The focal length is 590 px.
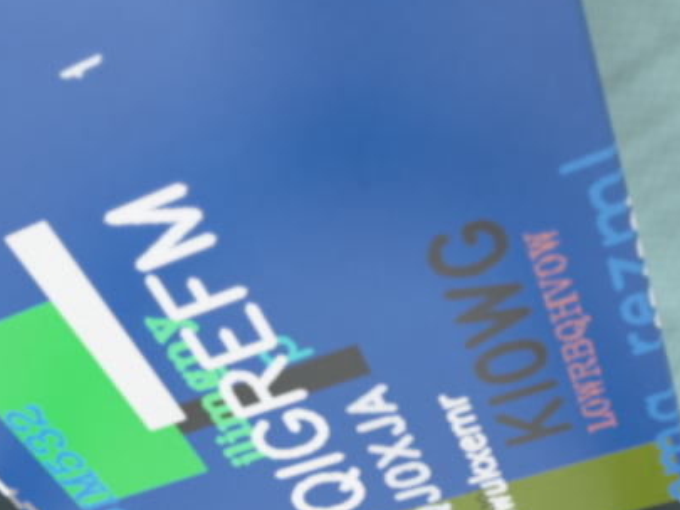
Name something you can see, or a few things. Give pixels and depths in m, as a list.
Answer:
- box [222,180]: 0.049 m

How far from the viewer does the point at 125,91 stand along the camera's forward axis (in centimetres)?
4.5

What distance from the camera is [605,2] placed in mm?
70

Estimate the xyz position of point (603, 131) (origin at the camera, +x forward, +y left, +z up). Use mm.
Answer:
(47, -21, 10)

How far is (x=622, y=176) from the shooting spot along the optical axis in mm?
50

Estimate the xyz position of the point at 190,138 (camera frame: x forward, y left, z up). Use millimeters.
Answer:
(47, 12, 10)

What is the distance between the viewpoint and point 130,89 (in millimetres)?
45

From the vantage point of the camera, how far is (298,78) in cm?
4.5

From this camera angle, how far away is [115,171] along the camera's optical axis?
0.158 ft

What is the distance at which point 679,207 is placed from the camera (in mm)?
84

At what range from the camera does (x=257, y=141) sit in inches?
1.86
